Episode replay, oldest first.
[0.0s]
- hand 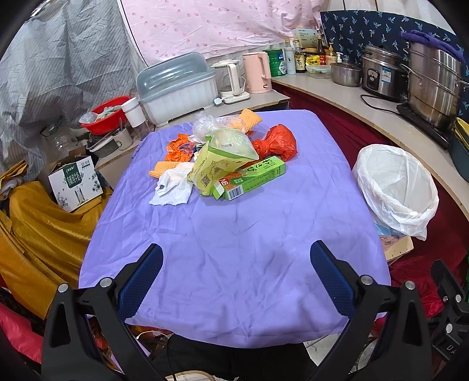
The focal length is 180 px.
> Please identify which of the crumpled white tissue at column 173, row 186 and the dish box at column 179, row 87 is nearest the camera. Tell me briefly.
It's the crumpled white tissue.
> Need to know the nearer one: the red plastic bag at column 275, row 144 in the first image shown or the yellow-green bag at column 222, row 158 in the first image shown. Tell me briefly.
Going with the yellow-green bag.
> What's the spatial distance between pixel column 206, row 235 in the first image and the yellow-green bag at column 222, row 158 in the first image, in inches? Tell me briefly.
Just about 5.7 in.
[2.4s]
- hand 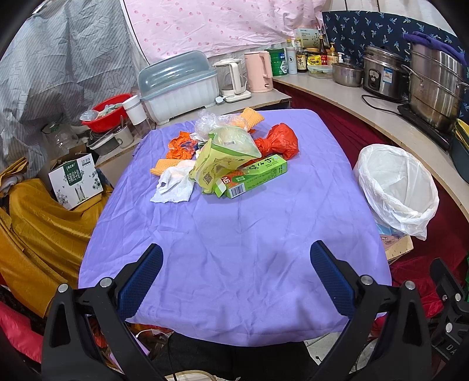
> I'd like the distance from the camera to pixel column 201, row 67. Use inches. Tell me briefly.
Depth: 28.9 in.
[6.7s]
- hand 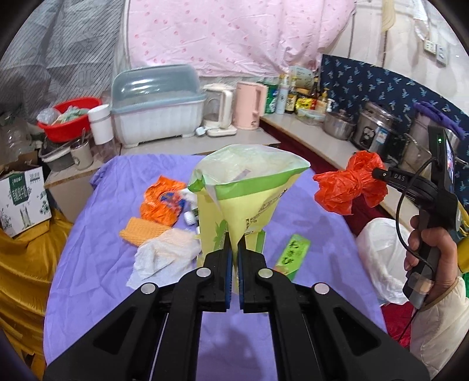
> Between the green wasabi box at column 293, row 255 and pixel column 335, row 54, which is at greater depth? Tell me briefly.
It would be pixel column 335, row 54.
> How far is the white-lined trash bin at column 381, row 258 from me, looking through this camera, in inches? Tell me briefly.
It's roughly 11.7 in from the lens.
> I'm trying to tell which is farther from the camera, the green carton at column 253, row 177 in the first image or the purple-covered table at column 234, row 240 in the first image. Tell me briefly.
The green carton, I'd say.
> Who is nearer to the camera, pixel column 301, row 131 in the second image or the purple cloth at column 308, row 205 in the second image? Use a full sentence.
The purple cloth at column 308, row 205 in the second image sits closer.
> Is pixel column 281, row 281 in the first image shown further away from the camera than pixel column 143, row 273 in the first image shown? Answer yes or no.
Yes
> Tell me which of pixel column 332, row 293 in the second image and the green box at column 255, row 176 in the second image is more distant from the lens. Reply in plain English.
The green box at column 255, row 176 in the second image.
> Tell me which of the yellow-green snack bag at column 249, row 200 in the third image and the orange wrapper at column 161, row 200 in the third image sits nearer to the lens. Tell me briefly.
It looks like the yellow-green snack bag is nearer.
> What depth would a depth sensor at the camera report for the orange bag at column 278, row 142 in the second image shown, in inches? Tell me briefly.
I'd say 16.3 in.
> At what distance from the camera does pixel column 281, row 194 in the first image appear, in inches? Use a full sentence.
The camera is 14.3 in from pixel column 281, row 194 in the first image.
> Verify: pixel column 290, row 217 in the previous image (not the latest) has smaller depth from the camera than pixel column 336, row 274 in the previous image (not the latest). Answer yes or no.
No
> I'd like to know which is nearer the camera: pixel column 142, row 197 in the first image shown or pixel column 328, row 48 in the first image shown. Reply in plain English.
Should be pixel column 142, row 197 in the first image shown.
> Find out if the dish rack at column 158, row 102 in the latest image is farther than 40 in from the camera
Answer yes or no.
No
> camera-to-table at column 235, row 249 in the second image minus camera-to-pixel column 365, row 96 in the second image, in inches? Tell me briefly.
-11.7 in, approximately.
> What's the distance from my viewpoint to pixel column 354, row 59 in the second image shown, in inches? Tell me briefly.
I'd estimate 31.5 in.
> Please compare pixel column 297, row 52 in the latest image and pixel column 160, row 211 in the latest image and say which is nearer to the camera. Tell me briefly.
Pixel column 160, row 211 in the latest image is closer.
